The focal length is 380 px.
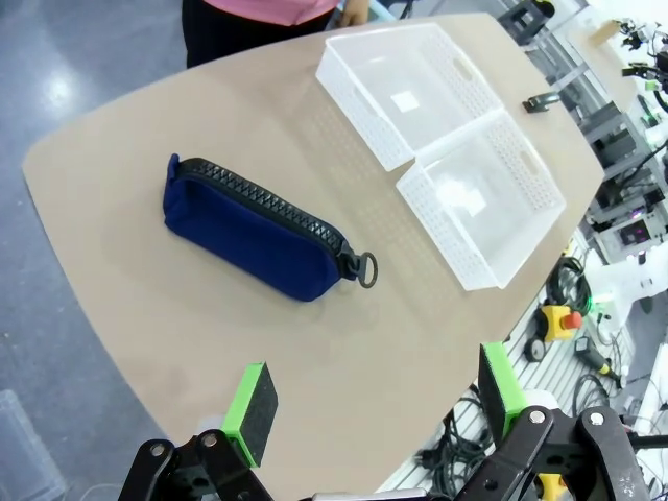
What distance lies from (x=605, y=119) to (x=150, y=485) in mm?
2902

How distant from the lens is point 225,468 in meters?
0.085

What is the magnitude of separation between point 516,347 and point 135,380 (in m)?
0.728

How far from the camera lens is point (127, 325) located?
35.5 centimetres

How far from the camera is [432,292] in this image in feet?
1.708

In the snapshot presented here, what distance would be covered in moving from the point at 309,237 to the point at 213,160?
183 mm

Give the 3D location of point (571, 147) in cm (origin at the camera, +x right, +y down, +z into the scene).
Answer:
(63.0, -29.0, 84.4)

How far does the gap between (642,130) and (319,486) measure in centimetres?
262.8

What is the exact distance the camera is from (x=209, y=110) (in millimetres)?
460

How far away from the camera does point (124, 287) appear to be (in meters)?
0.364

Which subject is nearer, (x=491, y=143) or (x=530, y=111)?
(x=491, y=143)

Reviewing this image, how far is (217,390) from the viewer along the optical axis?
14.75 inches

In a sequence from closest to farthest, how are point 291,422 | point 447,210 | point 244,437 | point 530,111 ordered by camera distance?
1. point 244,437
2. point 291,422
3. point 447,210
4. point 530,111

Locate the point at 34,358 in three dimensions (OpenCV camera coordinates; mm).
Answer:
(-1019, 346, 965)

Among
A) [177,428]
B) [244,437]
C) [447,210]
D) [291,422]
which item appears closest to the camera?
[244,437]

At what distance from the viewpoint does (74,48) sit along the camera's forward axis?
1280 millimetres

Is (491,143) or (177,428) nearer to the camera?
(177,428)

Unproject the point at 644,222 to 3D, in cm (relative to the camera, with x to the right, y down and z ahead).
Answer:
(214.0, -23.4, 198.9)

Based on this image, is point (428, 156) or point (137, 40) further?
point (137, 40)

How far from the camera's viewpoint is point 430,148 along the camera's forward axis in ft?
1.608

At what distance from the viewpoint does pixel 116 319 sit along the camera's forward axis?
35.1cm

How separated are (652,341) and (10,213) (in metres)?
4.135

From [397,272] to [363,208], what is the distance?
3.89 inches
